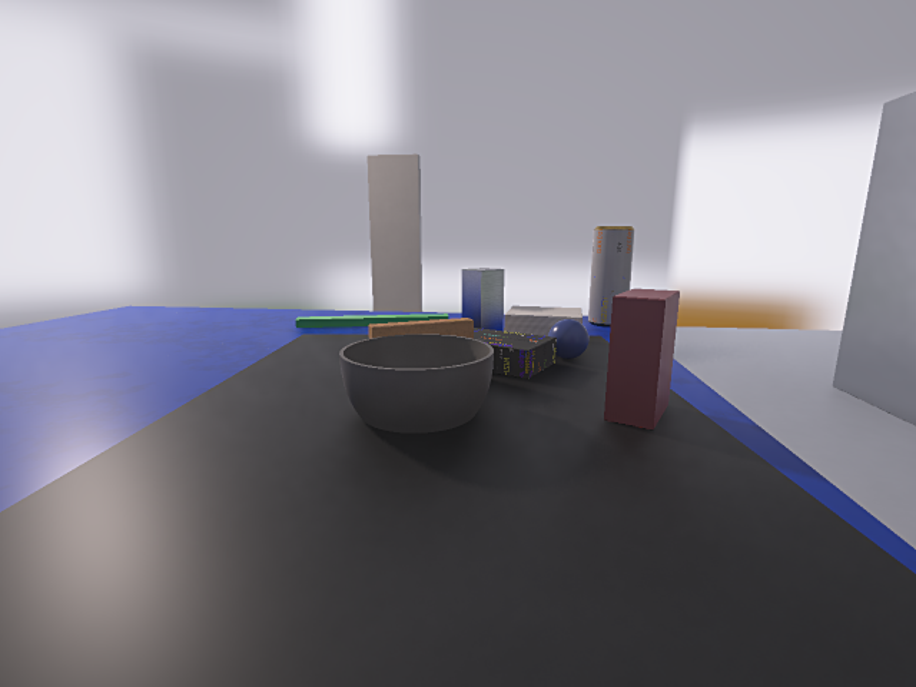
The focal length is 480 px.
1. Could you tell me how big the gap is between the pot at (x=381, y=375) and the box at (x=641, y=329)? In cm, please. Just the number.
7.4
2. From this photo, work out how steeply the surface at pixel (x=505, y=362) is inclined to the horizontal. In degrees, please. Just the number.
90
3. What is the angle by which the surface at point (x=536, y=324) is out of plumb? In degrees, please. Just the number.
1
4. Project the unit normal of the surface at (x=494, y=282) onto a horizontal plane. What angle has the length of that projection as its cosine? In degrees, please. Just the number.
0
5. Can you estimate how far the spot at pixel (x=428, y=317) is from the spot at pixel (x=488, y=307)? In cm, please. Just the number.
11.1
